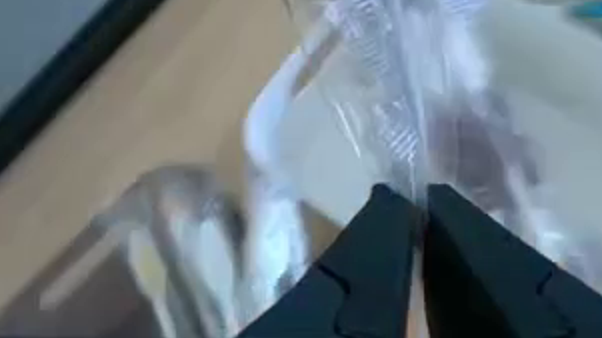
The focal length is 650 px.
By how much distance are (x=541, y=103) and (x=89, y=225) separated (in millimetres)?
266

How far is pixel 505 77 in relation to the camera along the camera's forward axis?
33.1cm

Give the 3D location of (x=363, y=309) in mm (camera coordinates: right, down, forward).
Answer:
(6, 14, 66)

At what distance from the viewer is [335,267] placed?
76 mm

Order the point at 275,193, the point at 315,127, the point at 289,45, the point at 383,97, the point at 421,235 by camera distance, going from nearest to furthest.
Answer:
1. the point at 421,235
2. the point at 383,97
3. the point at 275,193
4. the point at 315,127
5. the point at 289,45

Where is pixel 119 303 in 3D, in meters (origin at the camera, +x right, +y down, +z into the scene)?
(-0.097, 0.071, 0.367)

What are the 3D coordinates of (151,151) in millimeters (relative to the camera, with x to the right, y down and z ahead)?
(-90, -12, 403)

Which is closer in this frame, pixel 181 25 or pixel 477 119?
pixel 477 119

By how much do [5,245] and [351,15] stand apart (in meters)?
0.34

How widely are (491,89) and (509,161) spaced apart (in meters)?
0.04

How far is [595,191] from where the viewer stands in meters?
0.34

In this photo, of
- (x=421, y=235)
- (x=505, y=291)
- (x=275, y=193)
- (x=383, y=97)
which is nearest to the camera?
(x=505, y=291)

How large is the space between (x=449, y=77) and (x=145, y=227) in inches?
6.33

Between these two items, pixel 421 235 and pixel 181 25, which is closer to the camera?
pixel 421 235

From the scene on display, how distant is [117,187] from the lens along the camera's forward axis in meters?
0.40

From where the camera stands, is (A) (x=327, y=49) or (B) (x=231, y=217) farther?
(B) (x=231, y=217)

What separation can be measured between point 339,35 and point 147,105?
30.8 cm

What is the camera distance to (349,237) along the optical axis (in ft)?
0.28

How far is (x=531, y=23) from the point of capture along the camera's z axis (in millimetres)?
307

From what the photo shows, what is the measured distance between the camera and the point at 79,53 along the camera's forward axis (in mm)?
418

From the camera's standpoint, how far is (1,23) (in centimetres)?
146.5

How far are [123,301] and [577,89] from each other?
10.46 inches

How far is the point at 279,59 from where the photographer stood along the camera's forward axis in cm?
40.5
